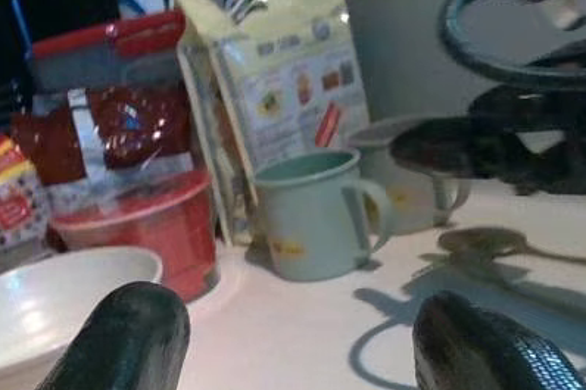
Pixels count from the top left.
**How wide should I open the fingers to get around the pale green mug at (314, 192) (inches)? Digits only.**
3.5

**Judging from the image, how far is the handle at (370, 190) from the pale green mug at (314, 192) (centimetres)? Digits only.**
3.7

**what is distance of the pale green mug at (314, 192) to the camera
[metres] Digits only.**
0.406

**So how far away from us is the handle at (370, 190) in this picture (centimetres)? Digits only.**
39.9

